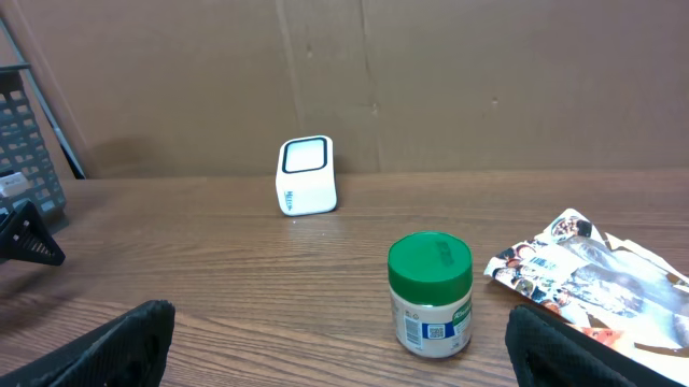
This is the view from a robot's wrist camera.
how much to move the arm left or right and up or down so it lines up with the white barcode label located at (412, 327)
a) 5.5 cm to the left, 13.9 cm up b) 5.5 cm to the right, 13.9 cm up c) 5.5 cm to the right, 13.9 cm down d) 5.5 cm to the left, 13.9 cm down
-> c
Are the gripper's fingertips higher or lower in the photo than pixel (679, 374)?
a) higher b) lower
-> a
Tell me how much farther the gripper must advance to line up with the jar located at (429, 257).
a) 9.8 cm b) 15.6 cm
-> b
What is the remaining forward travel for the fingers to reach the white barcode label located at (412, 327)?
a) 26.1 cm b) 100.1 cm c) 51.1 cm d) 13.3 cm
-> d
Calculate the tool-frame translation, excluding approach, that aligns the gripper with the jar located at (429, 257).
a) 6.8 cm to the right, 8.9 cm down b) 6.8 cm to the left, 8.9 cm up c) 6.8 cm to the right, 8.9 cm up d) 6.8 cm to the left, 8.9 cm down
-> a
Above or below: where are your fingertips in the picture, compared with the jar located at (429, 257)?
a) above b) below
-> b
